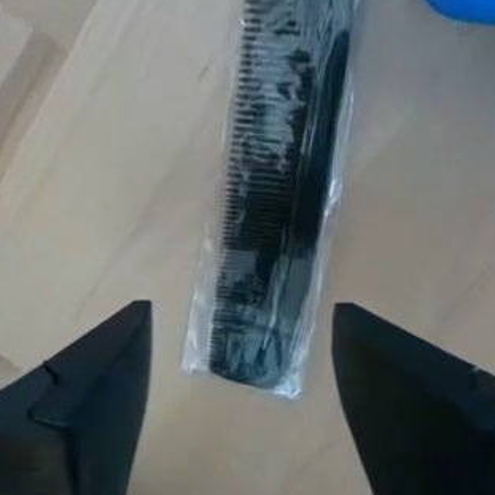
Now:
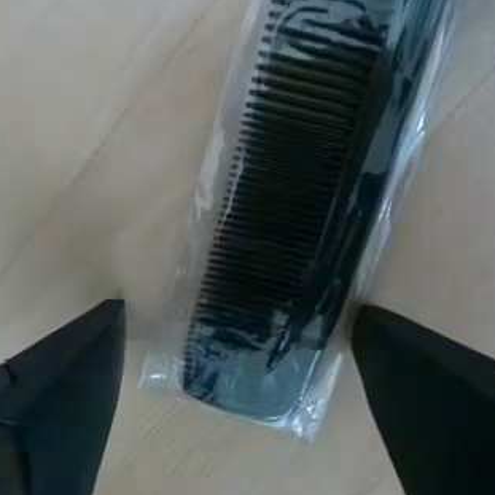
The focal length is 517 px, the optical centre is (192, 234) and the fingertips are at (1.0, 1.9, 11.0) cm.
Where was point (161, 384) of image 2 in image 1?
[195, 363]
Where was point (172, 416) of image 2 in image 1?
[201, 386]
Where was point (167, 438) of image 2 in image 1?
[198, 402]
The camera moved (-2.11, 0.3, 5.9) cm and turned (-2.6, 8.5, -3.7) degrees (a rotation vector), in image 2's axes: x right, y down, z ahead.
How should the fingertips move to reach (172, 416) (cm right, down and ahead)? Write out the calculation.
Same point in image 1: (201, 386)
Lens distortion: small
With the camera's turn undone = (201, 386) rotated by (2.6, -8.5, 3.7) degrees = (115, 360)
Disparity in x = 115 - 172 = -57 px
Pixels from centre = 115 - 192 = -77 px
Depth = (focal length · move right - pixels from centre · move ahead) / disparity = (517 · (-2.11) - (-77) · 5.9) / (-57) = (-1090.87 - (-454.3)) / (-57) = -636.57 / (-57) = 11.2 cm
Right of the camera = (x - centre x) · depth / focal length = (172 - 192) · 11.2 / 517 = -0.4 cm
Down from the camera = (y - centre y) · depth / focal length = (416 - 234) · 11.2 / 517 = 3.9 cm
Offset = (right, down, depth) - fingertips = (-0.4, 3.9, 11.2) - (1.0, 1.9, 11.0) = (-1.4, 2.0, 0.2) cm
Would closing now pinch that exact spot? no
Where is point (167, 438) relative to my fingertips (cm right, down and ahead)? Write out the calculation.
Same point in image 1: (198, 402)
Lens distortion: small
With the camera's turn undone = (198, 402) rotated by (2.6, -8.5, 3.7) degrees = (111, 376)
Disparity in y = 376 - 438 = -62 px
Pixels from centre = 376 - 234 = 142 px
Depth = (focal length · move down - pixels from centre · move ahead) / disparity = (517 · 0.3 - 142 · 5.9) / (-62) = (155.1 - 837.8) / (-62) = -682.7 / (-62) = 11.0 cm
Right of the camera = (x - centre x) · depth / focal length = (167 - 192) · 11.0 / 517 = -0.5 cm
Down from the camera = (y - centre y) · depth / focal length = (438 - 234) · 11.0 / 517 = 4.3 cm
Offset = (right, down, depth) - fingertips = (-0.5, 4.3, 11.0) - (1.0, 1.9, 11.0) = (-1.5, 2.4, 0.0) cm
Would closing now pinch that exact spot? no
